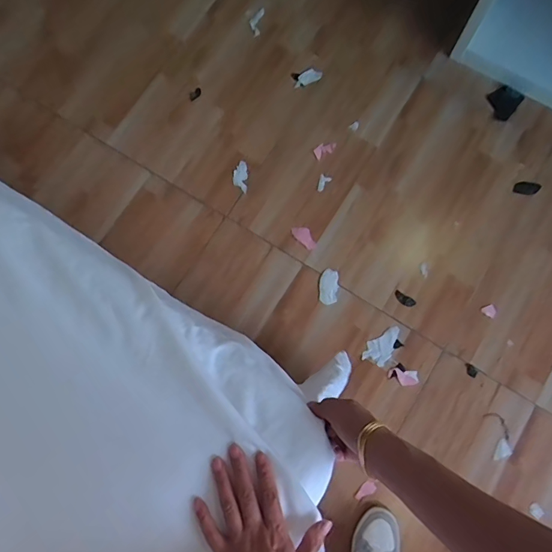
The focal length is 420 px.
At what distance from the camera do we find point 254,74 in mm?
1361

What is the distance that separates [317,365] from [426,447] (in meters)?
0.310

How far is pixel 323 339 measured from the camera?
40.23 inches

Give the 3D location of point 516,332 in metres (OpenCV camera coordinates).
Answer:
(0.632, 0.149, 1.104)

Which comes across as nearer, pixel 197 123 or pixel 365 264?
pixel 365 264

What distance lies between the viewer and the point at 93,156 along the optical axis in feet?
3.926

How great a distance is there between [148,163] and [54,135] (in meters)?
0.293

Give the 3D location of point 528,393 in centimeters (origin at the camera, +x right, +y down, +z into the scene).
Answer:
(62.8, 29.1, 104.2)

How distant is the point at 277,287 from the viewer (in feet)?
3.434

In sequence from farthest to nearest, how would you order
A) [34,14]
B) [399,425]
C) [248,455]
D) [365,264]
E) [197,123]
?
[34,14] → [197,123] → [365,264] → [399,425] → [248,455]

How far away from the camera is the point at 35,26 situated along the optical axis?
140.8 centimetres

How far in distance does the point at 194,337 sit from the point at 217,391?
0.232 ft

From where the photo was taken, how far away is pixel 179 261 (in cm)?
109.8

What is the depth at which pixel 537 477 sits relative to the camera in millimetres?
947

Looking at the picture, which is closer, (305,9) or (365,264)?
(365,264)

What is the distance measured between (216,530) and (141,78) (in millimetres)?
1317

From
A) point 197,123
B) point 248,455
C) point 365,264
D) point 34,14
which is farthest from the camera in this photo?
point 34,14

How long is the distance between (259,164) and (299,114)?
261mm

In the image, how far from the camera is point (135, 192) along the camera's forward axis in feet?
3.761

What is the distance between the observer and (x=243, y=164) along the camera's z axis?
1.180 meters

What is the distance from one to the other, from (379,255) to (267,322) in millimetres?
343

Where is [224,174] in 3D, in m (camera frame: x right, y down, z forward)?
(-0.144, -0.281, 1.165)

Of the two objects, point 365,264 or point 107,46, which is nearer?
point 365,264
